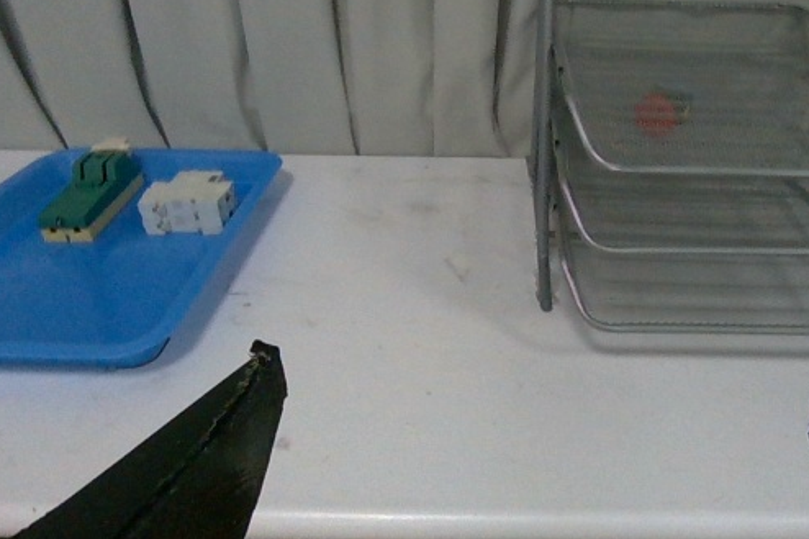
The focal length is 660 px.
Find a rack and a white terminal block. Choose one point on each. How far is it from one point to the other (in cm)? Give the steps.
Rack: pixel (742, 215), depth ≈ 65.0 cm
White terminal block: pixel (195, 202), depth ≈ 59.1 cm
Difference across the image ≈ 52.0 cm
Depth difference = 65.0 − 59.1 = 5.9 cm
Total distance = √(difference across the image² + depth difference²) = √(52.0² + 5.9²) = 52.3 cm
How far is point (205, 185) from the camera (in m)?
0.612
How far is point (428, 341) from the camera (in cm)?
48.8
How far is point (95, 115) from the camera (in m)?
0.727
